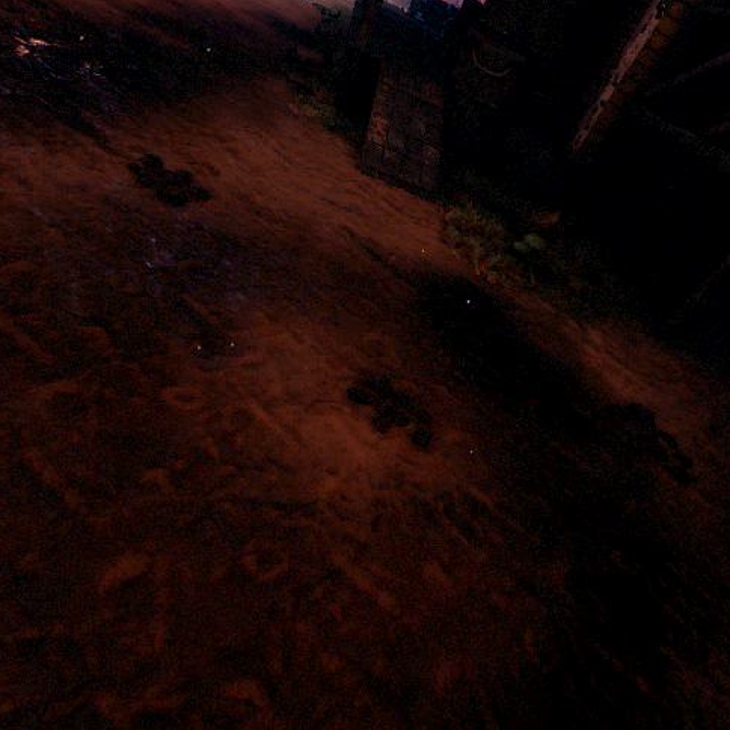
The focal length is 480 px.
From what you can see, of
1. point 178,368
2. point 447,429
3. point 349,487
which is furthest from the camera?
point 447,429

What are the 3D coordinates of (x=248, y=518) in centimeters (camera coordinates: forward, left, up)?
(229, 54, -71)

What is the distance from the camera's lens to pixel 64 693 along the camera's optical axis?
1.64 meters

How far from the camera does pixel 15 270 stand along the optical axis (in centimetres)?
289

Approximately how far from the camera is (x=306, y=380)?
3080mm

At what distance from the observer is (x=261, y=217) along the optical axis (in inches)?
173

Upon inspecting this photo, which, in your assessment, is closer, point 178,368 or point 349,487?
point 349,487

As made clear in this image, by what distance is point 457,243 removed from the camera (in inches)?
225

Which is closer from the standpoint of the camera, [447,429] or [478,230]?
[447,429]

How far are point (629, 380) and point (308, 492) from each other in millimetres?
3748

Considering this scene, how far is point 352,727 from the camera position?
71.8 inches

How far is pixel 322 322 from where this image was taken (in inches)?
141

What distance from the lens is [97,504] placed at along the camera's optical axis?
211 cm

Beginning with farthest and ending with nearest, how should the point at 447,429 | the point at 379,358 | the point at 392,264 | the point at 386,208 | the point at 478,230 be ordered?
1. the point at 478,230
2. the point at 386,208
3. the point at 392,264
4. the point at 379,358
5. the point at 447,429

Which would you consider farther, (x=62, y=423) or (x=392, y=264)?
(x=392, y=264)

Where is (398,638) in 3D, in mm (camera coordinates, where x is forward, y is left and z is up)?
(2120, -153, -1193)

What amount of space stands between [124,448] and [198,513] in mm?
478

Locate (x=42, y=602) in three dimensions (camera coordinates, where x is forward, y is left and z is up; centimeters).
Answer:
(180, 113, -84)

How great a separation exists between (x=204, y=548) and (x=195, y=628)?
32 cm

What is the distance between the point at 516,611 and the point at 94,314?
9.23ft

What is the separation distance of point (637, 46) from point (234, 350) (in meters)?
7.89

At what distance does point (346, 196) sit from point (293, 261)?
179 centimetres

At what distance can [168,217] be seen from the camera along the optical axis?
3.85 m
